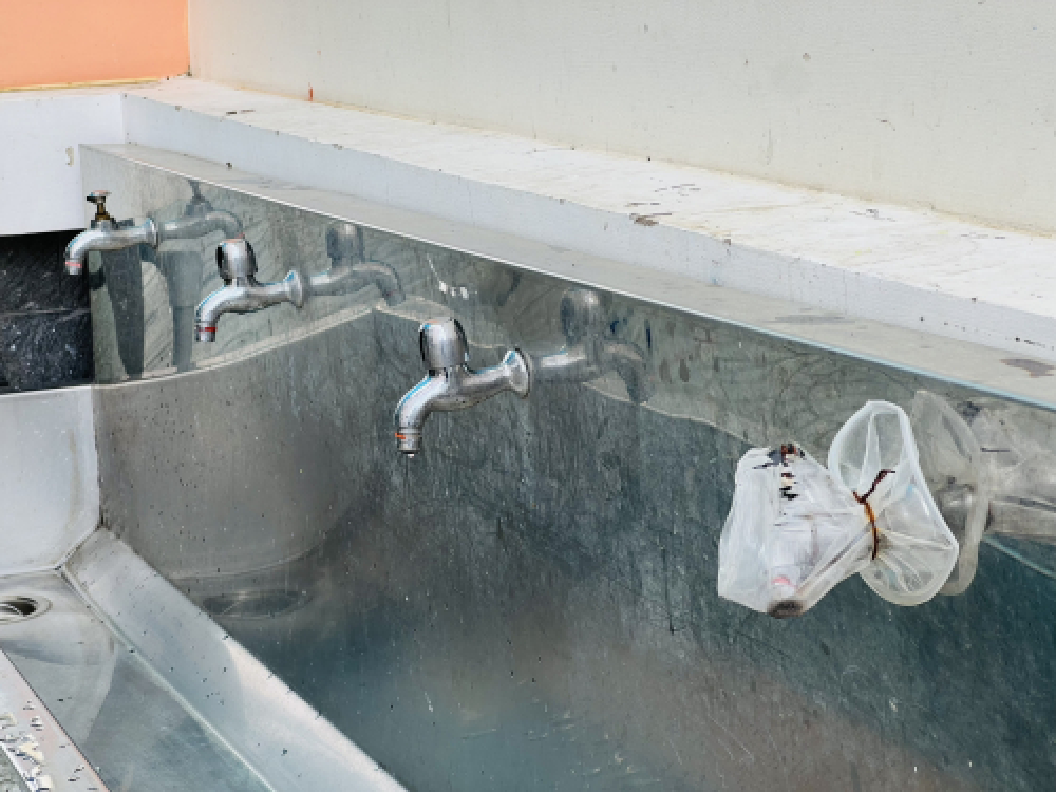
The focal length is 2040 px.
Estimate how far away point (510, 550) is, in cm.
181.0
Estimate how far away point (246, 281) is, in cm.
206.7
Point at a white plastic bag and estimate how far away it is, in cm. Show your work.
Position in the image: (835, 520)
Endpoints: (719, 558), (928, 491)
Size in the image = √((928 - 719)² + (558 - 491)²) = 219 px
Real size ≈ 14.5 cm
Depth = focal length · real size / size in the image = 2040 · 14.5 / 219 = 135.1 cm
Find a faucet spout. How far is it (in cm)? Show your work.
Position in the image: (453, 381)
Endpoints: (396, 419), (518, 351)
Size in the image = √((518 - 396)² + (419 - 351)²) = 140 px
Real size ≈ 11.6 cm
Depth = focal length · real size / size in the image = 2040 · 11.6 / 140 = 169.0 cm
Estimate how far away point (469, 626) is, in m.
1.898
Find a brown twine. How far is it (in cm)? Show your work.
Position in the image: (871, 512)
Endpoints: (873, 558), (877, 474)
Size in the image = √((877 - 873)² + (558 - 474)²) = 84 px
Real size ≈ 5.6 cm
Depth = focal length · real size / size in the image = 2040 · 5.6 / 84 = 136.0 cm
